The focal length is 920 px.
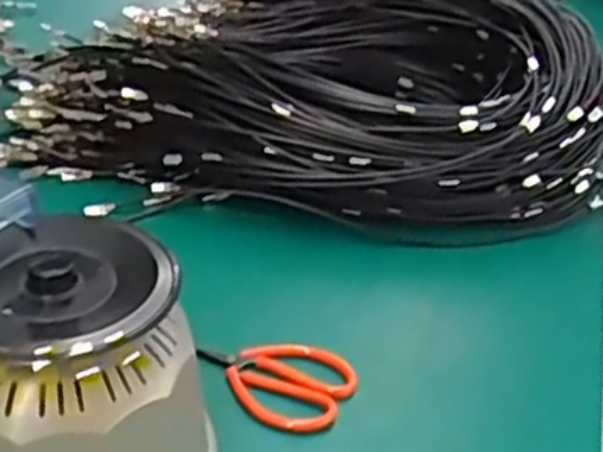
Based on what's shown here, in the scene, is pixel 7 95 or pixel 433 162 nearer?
pixel 433 162

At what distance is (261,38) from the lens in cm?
103.0

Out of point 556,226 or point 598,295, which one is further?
point 556,226

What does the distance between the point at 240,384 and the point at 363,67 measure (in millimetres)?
525

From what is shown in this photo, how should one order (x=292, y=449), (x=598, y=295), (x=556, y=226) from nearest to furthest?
(x=292, y=449), (x=598, y=295), (x=556, y=226)

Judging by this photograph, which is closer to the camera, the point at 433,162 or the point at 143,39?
the point at 433,162

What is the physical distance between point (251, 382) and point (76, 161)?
32.8cm

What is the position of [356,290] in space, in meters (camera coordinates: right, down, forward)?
(0.044, 0.052, 0.729)

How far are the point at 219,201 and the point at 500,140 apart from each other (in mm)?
251

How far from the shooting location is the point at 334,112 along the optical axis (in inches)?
30.91

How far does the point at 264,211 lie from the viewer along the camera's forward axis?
78.7 centimetres

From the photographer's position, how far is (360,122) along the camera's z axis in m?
0.780

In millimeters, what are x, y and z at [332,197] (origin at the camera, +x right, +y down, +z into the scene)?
(27, -24, 781)

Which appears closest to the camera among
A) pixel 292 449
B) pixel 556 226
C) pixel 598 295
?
pixel 292 449

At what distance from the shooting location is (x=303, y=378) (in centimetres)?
60.8

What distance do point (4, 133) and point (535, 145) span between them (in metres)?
0.486

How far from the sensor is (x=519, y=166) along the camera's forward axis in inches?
31.21

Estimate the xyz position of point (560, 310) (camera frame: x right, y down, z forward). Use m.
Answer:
(0.204, 0.067, 0.716)

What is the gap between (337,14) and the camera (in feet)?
3.329

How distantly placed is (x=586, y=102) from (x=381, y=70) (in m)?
0.265

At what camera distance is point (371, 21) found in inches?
39.56

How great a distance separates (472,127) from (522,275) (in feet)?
0.440

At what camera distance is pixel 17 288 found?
1.440 feet
